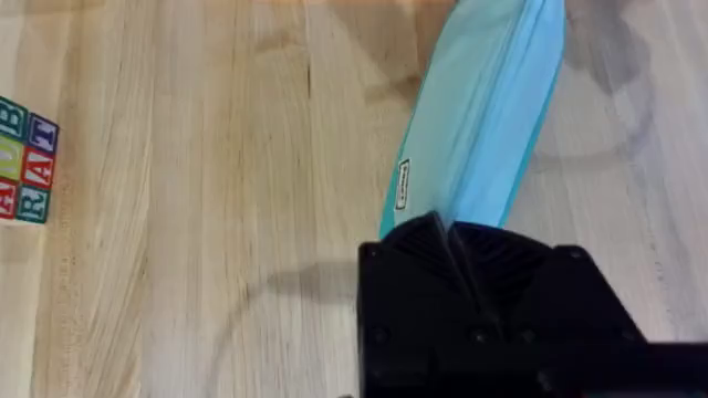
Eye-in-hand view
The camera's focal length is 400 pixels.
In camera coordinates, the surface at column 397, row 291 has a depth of 12 centimeters.
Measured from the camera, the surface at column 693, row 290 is 26 centimeters away.
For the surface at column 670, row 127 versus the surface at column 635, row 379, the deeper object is the surface at column 670, row 127.
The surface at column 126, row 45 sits 37 centimeters from the camera.
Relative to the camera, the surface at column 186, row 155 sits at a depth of 34 centimeters.
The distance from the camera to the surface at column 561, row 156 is 29 centimeters.
